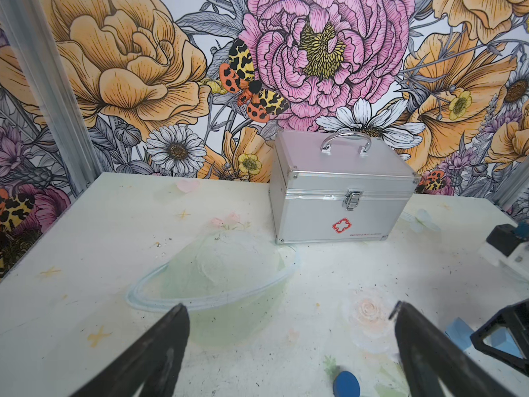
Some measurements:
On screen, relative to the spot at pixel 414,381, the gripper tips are higher.
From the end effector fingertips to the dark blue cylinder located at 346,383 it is 0.256 m.
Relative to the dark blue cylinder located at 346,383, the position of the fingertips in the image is higher.
